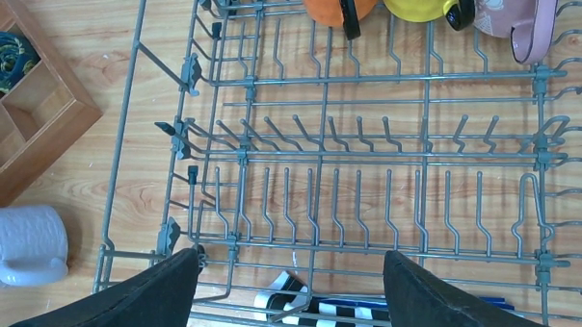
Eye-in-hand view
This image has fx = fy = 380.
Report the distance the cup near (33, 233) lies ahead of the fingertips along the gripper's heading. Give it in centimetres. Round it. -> The cup near (33, 233): 18cm.
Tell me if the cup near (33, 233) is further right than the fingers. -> No
